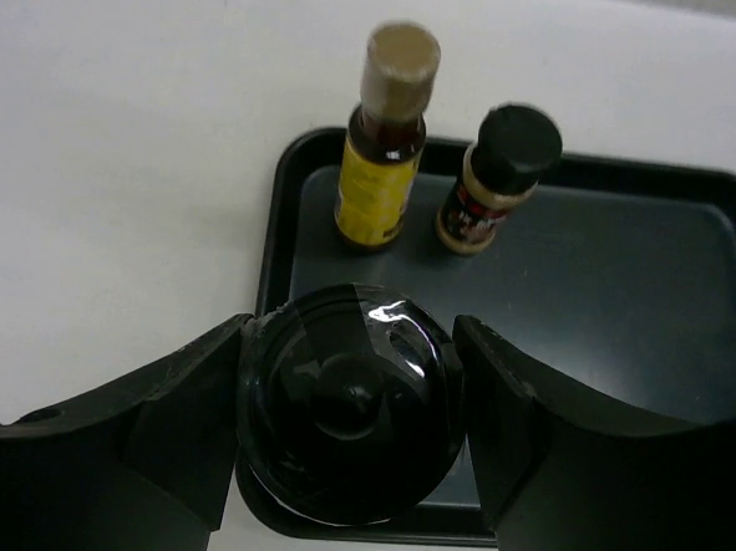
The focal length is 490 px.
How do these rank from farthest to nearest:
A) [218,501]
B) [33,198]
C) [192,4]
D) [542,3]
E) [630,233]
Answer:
[542,3], [192,4], [630,233], [33,198], [218,501]

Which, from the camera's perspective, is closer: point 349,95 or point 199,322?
point 199,322

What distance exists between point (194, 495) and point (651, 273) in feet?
1.076

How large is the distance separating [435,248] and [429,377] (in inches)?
7.97

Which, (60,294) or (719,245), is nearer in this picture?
(60,294)

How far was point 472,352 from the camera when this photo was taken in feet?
0.396

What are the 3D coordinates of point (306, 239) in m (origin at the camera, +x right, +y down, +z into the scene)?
(-0.039, -0.023, 0.313)

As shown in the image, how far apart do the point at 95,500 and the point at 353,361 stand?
57 millimetres

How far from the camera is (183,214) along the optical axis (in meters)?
0.311

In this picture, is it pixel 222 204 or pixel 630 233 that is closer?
pixel 222 204

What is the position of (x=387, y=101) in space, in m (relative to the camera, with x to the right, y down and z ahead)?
(0.008, -0.067, 0.187)

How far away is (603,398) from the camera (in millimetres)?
83

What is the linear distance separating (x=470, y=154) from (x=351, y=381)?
0.177 metres

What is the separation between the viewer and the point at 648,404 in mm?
298

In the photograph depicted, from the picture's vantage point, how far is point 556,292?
317 millimetres

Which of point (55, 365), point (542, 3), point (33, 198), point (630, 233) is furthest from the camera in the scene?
point (542, 3)

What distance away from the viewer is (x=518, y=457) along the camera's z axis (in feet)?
0.279

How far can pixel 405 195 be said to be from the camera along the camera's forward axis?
256mm

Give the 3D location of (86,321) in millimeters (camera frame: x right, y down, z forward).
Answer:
(-165, 27, 284)

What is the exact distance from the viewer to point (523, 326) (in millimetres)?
308

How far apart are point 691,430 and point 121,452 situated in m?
0.072

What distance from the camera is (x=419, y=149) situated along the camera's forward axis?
0.223 metres

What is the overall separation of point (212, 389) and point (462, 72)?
335 mm
